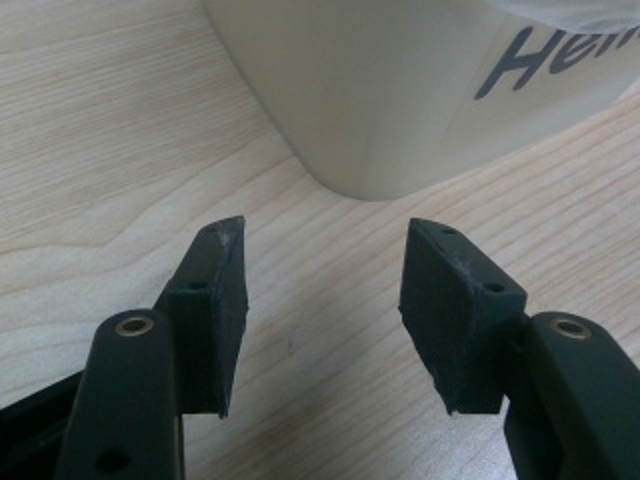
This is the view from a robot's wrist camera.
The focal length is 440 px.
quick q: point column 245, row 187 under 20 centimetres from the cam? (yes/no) Yes
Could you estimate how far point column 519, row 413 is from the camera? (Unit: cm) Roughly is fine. Around 7 centimetres
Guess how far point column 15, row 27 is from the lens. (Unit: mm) Around 175 millimetres
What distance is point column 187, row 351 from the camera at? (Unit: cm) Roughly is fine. Around 7 centimetres
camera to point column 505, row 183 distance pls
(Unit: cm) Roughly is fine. Around 16 centimetres
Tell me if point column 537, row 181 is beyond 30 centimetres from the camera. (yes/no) No
